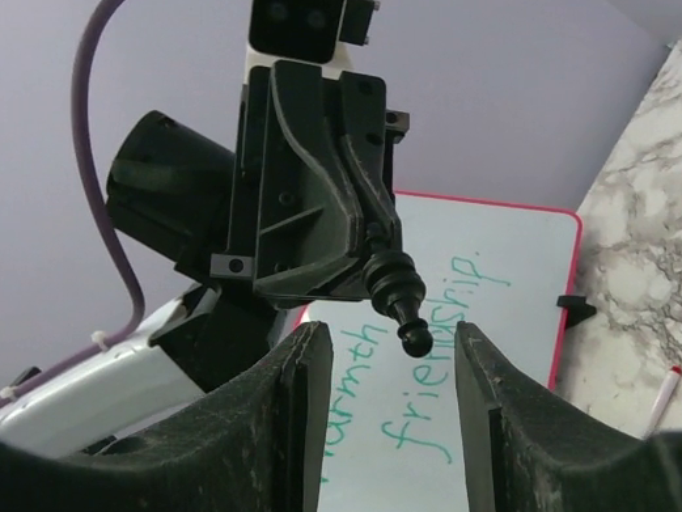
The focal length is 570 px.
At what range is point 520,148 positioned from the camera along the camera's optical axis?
2.592 ft

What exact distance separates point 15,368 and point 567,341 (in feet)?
2.220

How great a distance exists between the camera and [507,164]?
791 millimetres

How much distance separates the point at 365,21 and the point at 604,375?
40.3 centimetres

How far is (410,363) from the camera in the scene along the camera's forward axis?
60.3 cm

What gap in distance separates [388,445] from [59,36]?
0.615 meters

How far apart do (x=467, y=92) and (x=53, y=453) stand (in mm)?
634

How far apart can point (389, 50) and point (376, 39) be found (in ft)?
0.072

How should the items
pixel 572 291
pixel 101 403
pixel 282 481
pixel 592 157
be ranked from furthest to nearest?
pixel 592 157 → pixel 572 291 → pixel 101 403 → pixel 282 481

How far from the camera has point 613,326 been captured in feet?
1.763

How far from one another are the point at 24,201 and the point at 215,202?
53.2cm

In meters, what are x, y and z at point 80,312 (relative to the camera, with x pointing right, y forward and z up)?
(-0.326, 0.761, -0.071)

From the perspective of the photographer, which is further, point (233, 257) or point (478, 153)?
point (478, 153)

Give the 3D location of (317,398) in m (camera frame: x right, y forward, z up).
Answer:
(-0.005, 0.125, -0.031)

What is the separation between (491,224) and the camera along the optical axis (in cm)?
68.3

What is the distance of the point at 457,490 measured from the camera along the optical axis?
0.511m

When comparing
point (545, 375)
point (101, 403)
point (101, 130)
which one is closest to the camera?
point (101, 403)

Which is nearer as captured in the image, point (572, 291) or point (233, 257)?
point (233, 257)

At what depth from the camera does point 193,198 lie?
0.316 m

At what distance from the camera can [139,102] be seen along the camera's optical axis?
2.435 ft

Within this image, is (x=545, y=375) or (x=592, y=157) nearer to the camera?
(x=545, y=375)

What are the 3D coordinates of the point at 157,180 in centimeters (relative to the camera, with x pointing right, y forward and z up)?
(-9.5, 31.3, 4.0)

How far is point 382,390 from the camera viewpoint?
594 mm
